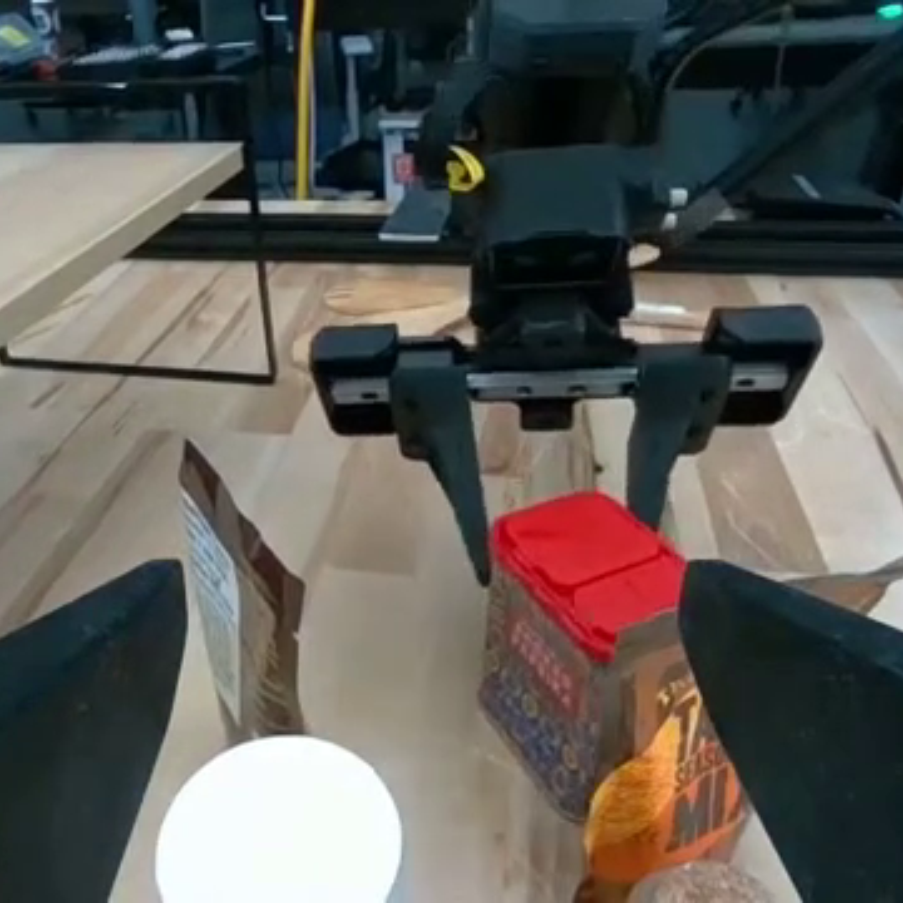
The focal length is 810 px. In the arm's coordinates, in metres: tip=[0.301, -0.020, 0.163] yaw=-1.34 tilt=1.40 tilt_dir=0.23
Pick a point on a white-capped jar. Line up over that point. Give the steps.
White-capped jar: at (279, 816)
Going straight down, the gripper lands at: (410, 872)
Offset right in the picture ~ -0.023 m
Offset up in the picture ~ 0.011 m
Picture right, in the arm's axes = (cos(yaw), sin(yaw)) = (cos(-1.34), sin(-1.34)) = (0.229, -0.973)
Picture up, in the arm's axes = (-sin(yaw), cos(yaw)) = (0.973, 0.229)
Move = offset right * picture right + offset up * picture up = -0.023 * (0.229, -0.973) + 0.011 * (0.973, 0.229) = (0.005, 0.025) m
Target = tip + move = (0.301, -0.020) + (0.005, 0.025) = (0.306, 0.005) m
Distance to move = sqrt(0.005**2 + 0.025**2) = 0.025 m
Lined up before moving (within 0.02 m)? 0.025 >= 0.02, so no
